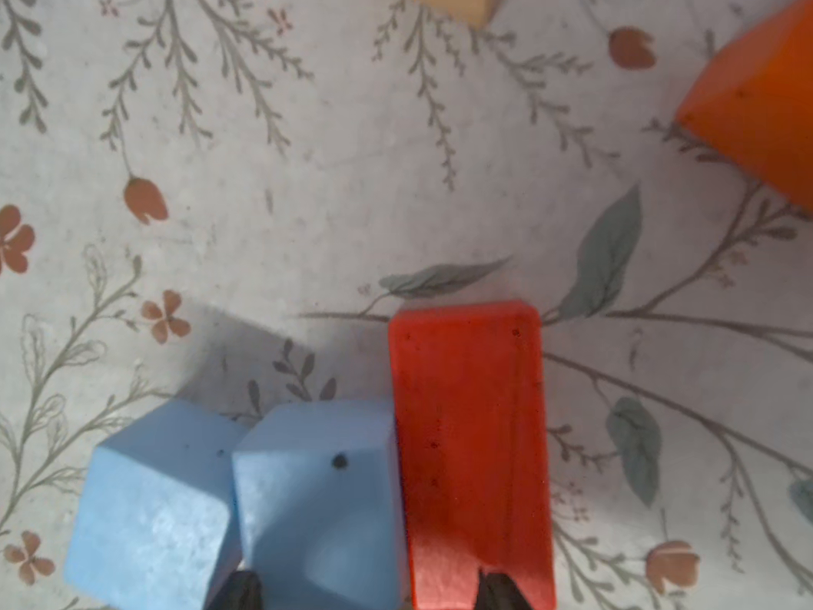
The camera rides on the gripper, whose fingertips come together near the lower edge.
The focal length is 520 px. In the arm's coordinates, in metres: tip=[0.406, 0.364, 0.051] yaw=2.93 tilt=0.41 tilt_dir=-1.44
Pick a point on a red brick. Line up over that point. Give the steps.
Red brick: pixel (470, 459)
Spot straight below the gripper: (371, 604)
Error right in the picture ≈ 0.018 m
Error up in the picture ≈ 0.023 m
Picture right, in the arm's axes = (cos(yaw), sin(yaw)) = (cos(2.93), sin(2.93)) = (-0.978, 0.210)
Picture up, in the arm's axes = (-sin(yaw), cos(yaw)) = (-0.210, -0.978)
Move = error right × picture right + error up × picture up = 0.018 × (-0.978, 0.210) + 0.023 × (-0.210, -0.978) = (-0.022, -0.019) m
Target = tip + move = (0.406, 0.364) + (-0.022, -0.019) = (0.384, 0.345) m
Distance to move = √((-0.022)² + (-0.019)²) = 0.029 m
Lined up before the move (within 0.02 m)? 0.029 ≥ 0.02, so no
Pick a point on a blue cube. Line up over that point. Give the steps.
Blue cube: pixel (320, 498)
Spot straight below the gripper: (371, 604)
Error right in the picture ≈ -0.009 m
Error up in the picture ≈ 0.019 m
Picture right, in the arm's axes = (cos(yaw), sin(yaw)) = (cos(2.93), sin(2.93)) = (-0.978, 0.210)
Picture up, in the arm's axes = (-sin(yaw), cos(yaw)) = (-0.210, -0.978)
Move = error right × picture right + error up × picture up = -0.009 × (-0.978, 0.210) + 0.019 × (-0.210, -0.978) = (0.005, -0.020) m
Target = tip + move = (0.406, 0.364) + (0.005, -0.020) = (0.411, 0.344) m
Distance to move = √(0.005² + (-0.020)²) = 0.021 m
Lined up before the move (within 0.02 m)? 0.021 ≥ 0.02, so no
